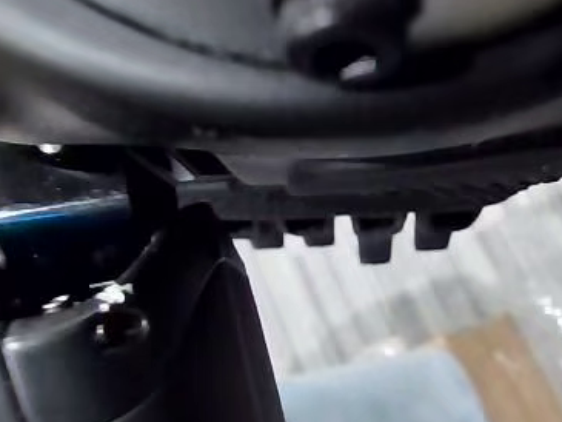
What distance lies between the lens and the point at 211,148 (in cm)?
7.4

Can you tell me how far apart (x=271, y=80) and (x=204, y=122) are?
1.1 centimetres

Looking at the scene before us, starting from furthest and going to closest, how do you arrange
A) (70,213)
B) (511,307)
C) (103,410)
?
(511,307)
(70,213)
(103,410)

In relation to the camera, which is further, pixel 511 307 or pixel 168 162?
pixel 511 307

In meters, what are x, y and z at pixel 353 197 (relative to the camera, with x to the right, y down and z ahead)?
(0.016, -0.003, 0.104)

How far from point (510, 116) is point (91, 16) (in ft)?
0.183

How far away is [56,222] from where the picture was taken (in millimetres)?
84

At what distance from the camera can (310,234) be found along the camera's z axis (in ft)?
0.413

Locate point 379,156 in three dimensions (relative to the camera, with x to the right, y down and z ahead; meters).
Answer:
(0.017, -0.009, 0.081)

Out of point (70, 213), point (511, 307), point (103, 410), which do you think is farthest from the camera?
point (511, 307)

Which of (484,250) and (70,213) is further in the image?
(484,250)

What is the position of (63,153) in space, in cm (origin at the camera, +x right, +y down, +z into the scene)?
(-3.8, -1.0, 8.4)

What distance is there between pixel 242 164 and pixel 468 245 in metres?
0.685

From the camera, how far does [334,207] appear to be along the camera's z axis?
0.353 ft

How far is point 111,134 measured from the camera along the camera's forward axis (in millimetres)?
72

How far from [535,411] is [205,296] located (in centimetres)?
70.8

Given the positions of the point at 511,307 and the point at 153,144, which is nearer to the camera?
the point at 153,144

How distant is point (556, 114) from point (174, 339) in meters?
0.064

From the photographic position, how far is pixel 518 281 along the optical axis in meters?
0.658

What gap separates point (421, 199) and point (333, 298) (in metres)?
0.816

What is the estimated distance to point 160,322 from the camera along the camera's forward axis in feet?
0.213

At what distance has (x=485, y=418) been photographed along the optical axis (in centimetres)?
53.8

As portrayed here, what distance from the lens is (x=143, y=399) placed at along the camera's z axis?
0.203 feet
